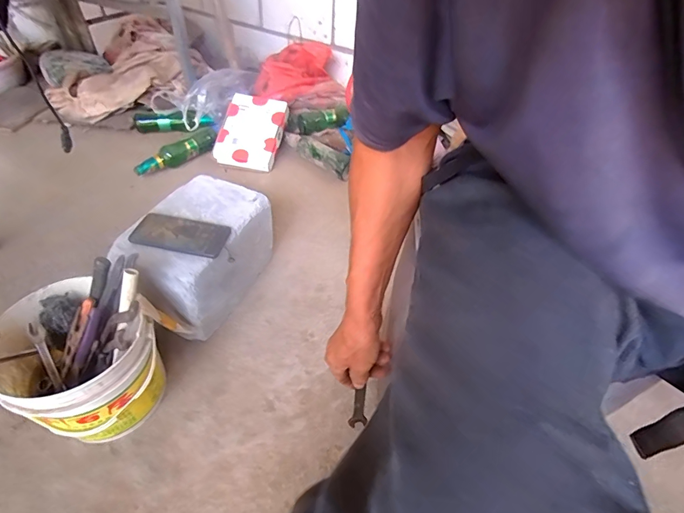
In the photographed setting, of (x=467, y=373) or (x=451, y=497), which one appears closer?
(x=451, y=497)

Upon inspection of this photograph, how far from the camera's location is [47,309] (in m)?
0.548

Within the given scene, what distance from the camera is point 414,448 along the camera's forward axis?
0.170 m

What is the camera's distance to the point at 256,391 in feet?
2.214

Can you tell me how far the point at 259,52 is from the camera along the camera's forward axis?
1306mm

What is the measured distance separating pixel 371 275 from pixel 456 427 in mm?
281

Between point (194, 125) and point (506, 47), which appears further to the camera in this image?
point (194, 125)

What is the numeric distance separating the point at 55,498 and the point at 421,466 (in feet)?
2.077

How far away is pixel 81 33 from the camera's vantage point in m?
1.370

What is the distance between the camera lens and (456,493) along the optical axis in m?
0.147

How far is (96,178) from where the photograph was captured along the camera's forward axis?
3.595 feet

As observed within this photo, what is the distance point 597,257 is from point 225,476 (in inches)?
22.88

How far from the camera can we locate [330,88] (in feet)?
4.188

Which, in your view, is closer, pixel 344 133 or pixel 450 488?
pixel 450 488

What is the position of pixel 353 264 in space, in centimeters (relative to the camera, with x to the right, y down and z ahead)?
(1.2, 0.9, 44.3)

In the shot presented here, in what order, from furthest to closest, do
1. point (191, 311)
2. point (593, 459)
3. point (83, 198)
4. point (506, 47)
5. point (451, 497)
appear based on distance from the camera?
1. point (83, 198)
2. point (191, 311)
3. point (506, 47)
4. point (593, 459)
5. point (451, 497)

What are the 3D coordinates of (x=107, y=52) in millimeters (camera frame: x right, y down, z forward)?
(-891, -772, 1406)

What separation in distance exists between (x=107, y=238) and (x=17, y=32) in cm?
109.9

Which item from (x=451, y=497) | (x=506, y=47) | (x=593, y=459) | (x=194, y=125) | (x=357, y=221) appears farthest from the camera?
(x=194, y=125)

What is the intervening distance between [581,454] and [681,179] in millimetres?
147

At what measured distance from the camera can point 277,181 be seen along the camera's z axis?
1.106 meters

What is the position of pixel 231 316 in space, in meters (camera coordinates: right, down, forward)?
(-0.229, 0.124, 0.779)

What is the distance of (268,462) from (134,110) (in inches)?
48.93
